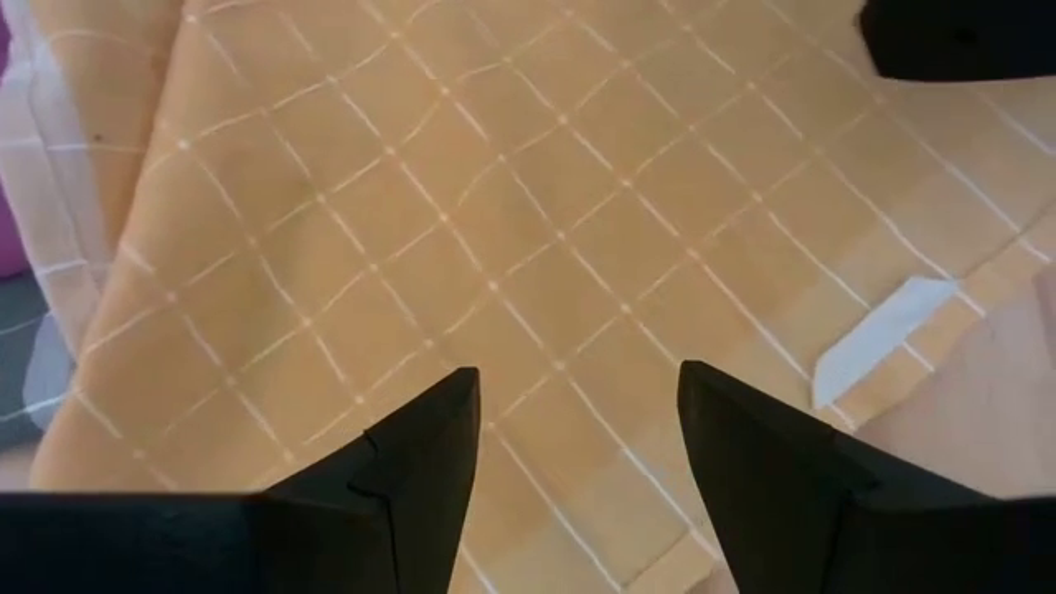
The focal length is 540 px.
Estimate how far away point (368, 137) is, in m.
0.206
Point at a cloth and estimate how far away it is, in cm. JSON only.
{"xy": [357, 195], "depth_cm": 20.2}
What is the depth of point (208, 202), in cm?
19.4
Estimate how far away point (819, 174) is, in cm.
19.3
